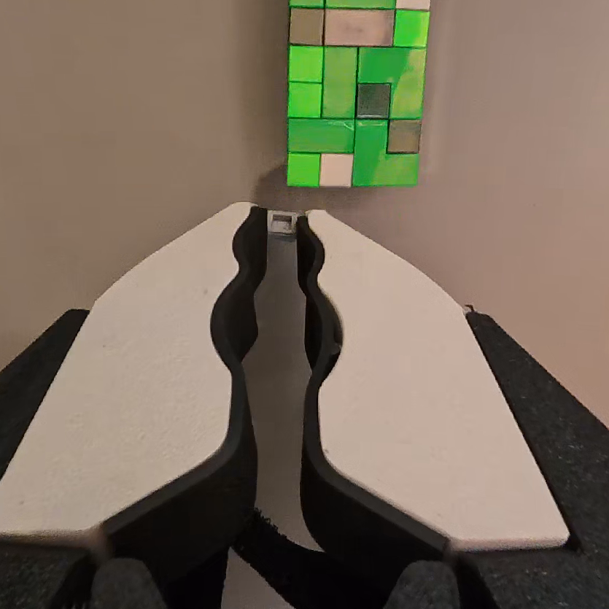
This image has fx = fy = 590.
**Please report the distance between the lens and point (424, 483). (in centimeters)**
Roughly 7.1 centimeters from the viewpoint.

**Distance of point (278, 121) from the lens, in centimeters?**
I'd say 16.4 centimeters.

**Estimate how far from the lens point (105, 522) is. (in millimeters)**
65 millimeters or so.

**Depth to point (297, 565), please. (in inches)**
It's about 7.2 inches away.

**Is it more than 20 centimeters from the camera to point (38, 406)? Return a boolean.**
False

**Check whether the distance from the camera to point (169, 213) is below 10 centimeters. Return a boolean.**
False

